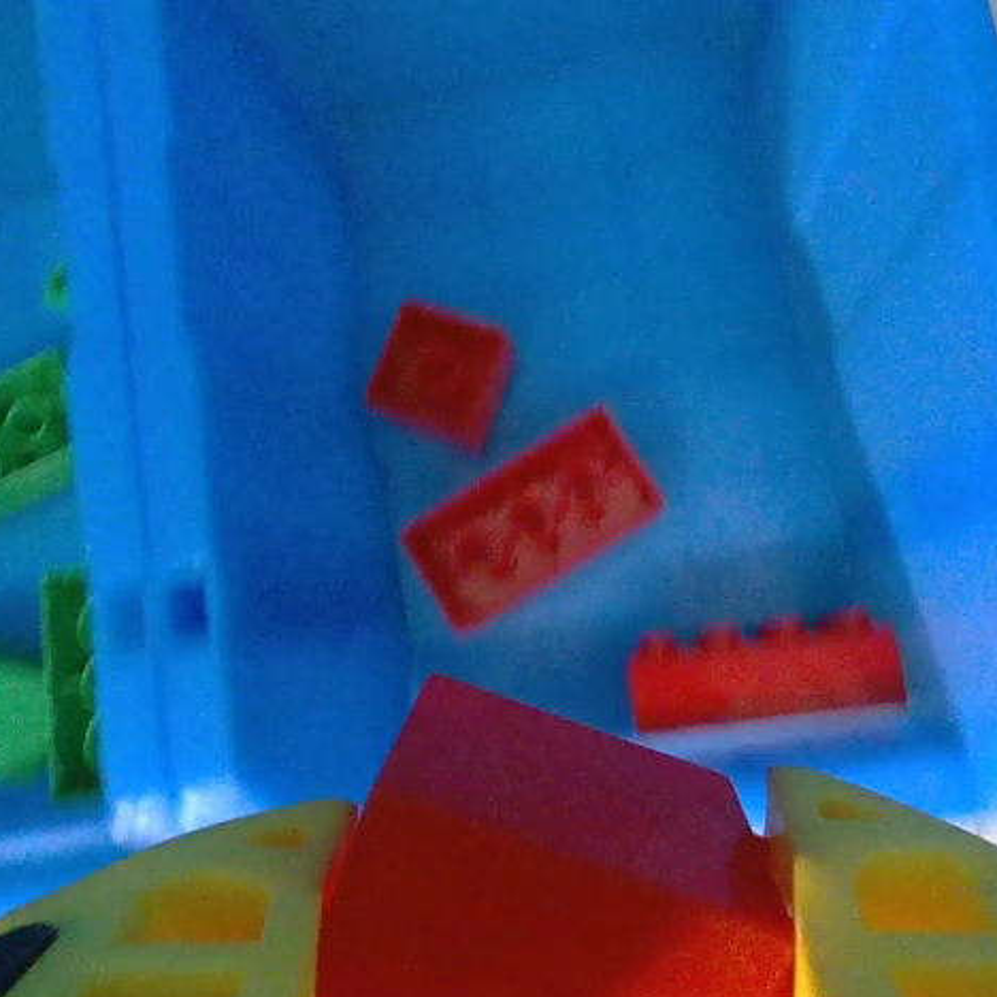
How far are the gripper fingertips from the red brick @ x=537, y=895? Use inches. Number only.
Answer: 1.0
